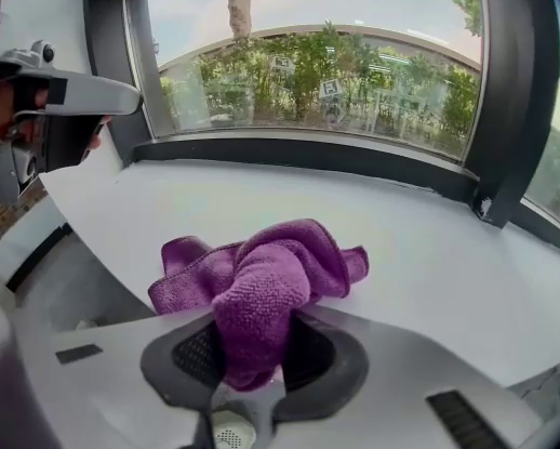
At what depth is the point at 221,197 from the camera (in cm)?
24.3

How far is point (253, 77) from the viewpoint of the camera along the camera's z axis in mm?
278

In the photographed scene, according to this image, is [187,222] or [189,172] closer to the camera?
[187,222]

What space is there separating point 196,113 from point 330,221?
455mm

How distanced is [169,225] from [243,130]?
0.270m

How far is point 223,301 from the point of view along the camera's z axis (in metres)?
0.076

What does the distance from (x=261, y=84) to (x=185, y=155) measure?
249 mm

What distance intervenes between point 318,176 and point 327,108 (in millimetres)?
159

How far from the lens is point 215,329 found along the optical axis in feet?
0.240

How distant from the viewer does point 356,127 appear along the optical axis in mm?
293

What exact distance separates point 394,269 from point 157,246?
0.278 m

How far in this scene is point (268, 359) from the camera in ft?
0.248

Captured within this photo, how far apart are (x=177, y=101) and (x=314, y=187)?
470 mm

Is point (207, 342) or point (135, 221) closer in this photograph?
point (207, 342)

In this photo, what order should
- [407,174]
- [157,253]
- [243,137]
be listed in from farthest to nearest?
[243,137] → [407,174] → [157,253]

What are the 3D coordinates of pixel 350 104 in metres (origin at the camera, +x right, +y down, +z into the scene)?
(0.148, -0.235, 0.271)

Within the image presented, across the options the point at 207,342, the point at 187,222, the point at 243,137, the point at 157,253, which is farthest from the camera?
the point at 243,137

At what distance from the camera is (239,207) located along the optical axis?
22.5 cm

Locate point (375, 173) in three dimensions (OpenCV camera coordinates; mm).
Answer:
(166, -84, 257)

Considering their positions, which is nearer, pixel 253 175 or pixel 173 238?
pixel 173 238

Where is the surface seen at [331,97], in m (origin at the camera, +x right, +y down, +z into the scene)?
(0.110, -0.250, 0.273)

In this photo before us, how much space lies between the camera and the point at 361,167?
0.259 meters

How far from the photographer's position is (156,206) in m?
0.232
